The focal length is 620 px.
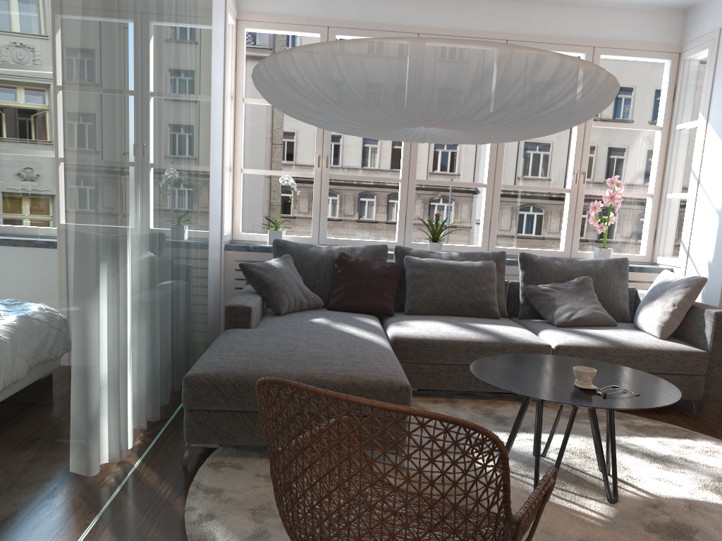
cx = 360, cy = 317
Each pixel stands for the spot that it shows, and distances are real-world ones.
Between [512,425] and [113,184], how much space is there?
2332 mm

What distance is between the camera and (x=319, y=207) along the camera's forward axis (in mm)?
4956

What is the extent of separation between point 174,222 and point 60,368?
4.66 ft

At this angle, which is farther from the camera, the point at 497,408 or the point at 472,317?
the point at 472,317

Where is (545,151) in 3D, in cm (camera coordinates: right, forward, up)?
(1533, 5183, 1378)

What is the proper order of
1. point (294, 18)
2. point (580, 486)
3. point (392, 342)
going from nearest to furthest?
point (580, 486) → point (392, 342) → point (294, 18)

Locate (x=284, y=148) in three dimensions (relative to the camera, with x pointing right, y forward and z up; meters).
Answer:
(-7.44, 60.62, 16.45)

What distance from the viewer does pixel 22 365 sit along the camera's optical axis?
159cm

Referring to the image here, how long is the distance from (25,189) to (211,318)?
8.95 ft

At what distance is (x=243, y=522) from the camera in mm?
2197

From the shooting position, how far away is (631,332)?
13.2ft

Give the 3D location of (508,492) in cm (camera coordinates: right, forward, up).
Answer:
(32, 135, -38)

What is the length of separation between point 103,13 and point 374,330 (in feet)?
7.07

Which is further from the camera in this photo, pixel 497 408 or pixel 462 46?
pixel 497 408

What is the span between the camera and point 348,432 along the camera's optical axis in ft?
4.56

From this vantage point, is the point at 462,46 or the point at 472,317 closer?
the point at 462,46

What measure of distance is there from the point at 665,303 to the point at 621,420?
88cm

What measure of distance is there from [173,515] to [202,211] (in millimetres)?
2050

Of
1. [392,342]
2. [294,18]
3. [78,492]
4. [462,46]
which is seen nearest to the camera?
[462,46]

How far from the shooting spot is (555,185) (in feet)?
170

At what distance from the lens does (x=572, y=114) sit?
229 cm

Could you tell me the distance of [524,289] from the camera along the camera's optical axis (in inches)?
172

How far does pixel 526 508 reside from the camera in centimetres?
148
